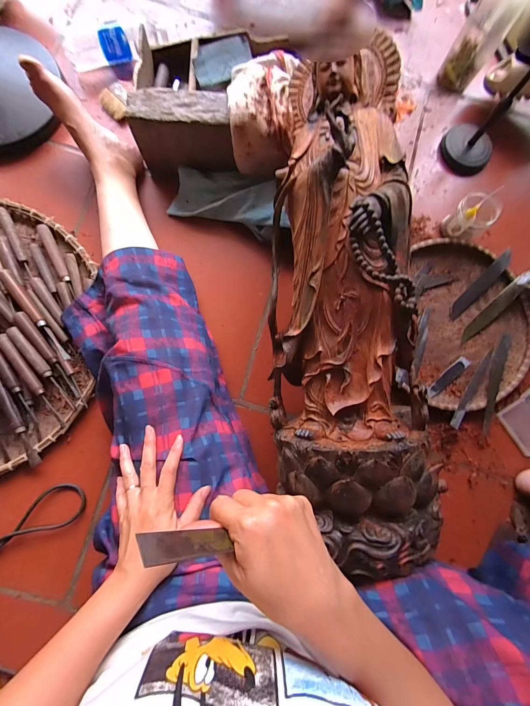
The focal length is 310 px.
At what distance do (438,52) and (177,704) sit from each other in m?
1.179

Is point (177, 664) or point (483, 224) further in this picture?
point (483, 224)

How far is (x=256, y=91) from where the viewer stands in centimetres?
51.1

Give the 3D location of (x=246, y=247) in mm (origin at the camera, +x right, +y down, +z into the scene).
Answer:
(-38, -217, 640)

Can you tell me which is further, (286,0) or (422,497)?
(286,0)

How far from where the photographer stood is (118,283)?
0.509 metres

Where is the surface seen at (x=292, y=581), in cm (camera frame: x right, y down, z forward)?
(1.9, 15.9, 21.7)

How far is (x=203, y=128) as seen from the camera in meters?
0.537

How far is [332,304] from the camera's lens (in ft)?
1.339

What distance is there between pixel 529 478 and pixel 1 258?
1073mm

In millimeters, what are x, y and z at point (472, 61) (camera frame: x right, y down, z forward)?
(470, -661, 703)

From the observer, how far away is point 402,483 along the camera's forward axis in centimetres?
36.4

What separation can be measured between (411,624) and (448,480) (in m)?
0.336

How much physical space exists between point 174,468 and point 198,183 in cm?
52.9

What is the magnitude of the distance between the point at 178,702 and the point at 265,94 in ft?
2.345

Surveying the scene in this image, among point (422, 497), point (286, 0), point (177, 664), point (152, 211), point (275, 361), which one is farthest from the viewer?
point (286, 0)

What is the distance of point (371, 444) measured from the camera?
1.263 feet

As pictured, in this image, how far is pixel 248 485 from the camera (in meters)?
0.453

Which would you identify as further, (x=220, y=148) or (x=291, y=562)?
(x=220, y=148)

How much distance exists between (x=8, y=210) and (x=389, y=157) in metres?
0.690

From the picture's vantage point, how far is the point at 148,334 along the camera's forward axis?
46.5cm

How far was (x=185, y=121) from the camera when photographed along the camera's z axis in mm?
527

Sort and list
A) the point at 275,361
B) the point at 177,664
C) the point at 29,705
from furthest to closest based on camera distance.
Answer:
the point at 275,361 > the point at 29,705 > the point at 177,664
